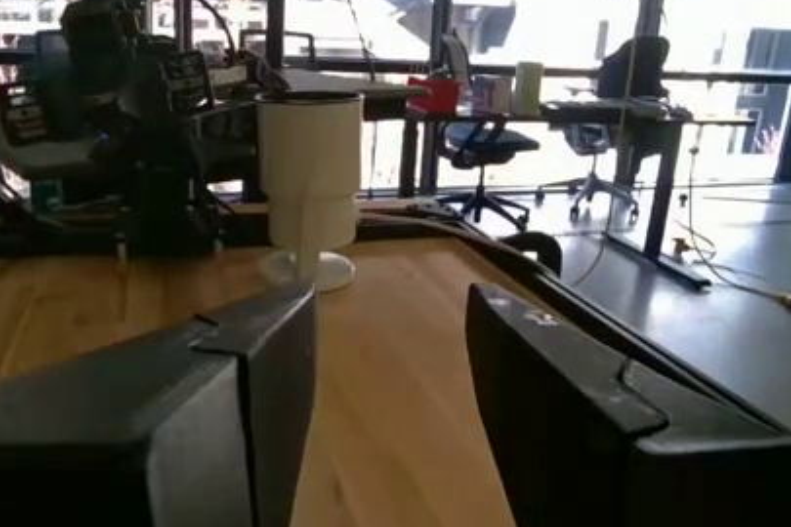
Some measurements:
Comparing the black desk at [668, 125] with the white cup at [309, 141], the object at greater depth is the black desk.
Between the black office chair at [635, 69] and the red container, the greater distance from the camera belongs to the black office chair.
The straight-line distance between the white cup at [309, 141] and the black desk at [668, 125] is 276.3 cm.
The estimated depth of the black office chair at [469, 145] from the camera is 311.9 cm.
